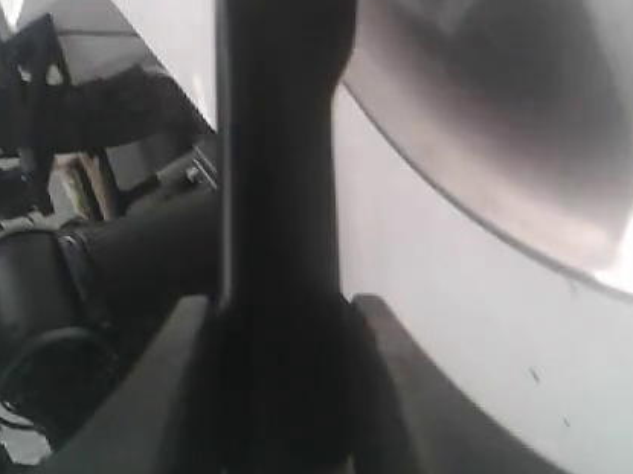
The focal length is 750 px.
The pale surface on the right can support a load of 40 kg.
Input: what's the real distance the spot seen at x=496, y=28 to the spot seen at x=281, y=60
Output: Close to 87 millimeters.
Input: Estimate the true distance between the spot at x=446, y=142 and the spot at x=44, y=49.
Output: Approximately 1530 millimeters.
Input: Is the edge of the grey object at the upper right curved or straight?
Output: Curved
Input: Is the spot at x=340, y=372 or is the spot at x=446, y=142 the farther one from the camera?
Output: The spot at x=446, y=142 is further away.
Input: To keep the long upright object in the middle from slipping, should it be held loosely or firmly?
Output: Firmly
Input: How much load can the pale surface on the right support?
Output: It can support a load of 40 kg.
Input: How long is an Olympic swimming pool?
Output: 50 metres
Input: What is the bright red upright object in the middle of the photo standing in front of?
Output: The upright object in the middle is black, not red, and it is in front of a pale surface.
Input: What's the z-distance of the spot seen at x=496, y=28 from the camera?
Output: Approximately 176 millimeters.
